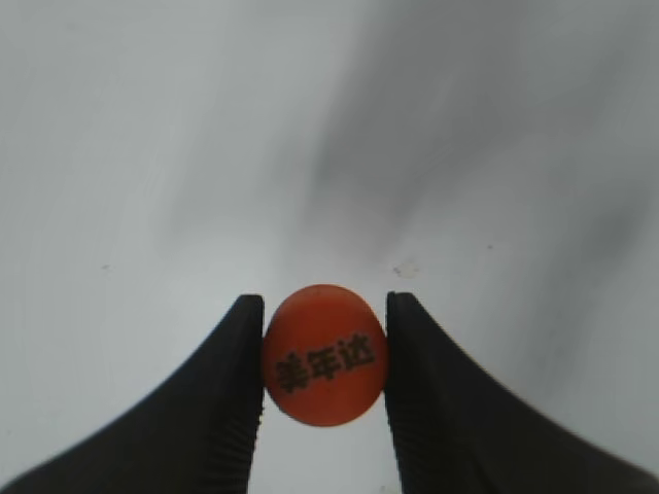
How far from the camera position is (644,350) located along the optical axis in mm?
161

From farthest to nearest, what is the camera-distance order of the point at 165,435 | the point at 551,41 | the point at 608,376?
the point at 608,376
the point at 551,41
the point at 165,435

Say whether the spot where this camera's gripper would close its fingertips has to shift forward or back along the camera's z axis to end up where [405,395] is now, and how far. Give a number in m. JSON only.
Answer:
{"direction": "back", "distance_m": 0.025}

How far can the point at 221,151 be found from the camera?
0.15 metres

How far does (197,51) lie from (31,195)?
0.07 metres

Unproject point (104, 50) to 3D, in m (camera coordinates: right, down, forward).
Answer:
(-0.066, -0.051, 0.148)

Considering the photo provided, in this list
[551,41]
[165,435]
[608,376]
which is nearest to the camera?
[165,435]

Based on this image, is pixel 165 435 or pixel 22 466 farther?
pixel 22 466

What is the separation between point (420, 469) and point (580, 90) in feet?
0.37

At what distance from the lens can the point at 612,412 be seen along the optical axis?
0.17 meters

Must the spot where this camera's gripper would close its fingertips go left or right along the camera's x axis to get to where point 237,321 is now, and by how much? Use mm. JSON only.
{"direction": "left", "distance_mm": 18}

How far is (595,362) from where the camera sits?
0.536ft

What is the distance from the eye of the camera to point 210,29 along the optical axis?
0.475 ft

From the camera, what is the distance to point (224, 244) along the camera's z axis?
159mm

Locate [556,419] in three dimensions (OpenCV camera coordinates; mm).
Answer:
(75, 64, 169)

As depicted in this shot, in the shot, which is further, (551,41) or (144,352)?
(144,352)

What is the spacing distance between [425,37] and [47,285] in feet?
0.46

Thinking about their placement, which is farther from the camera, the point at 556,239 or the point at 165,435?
the point at 556,239

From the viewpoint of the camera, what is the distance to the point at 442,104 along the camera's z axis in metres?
0.15

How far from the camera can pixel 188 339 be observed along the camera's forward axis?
0.550 feet

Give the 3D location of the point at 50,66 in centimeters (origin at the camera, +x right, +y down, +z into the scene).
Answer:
(-8.2, -4.7, 14.9)

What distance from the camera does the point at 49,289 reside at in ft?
0.54

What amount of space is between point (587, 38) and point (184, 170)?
12.1 centimetres

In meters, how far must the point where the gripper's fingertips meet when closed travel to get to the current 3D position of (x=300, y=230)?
0.04

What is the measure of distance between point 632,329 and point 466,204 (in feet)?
0.22

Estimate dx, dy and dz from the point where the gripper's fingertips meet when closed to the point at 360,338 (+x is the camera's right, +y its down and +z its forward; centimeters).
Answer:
(0.7, -0.2, -1.6)

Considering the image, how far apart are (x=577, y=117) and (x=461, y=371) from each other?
9.5cm
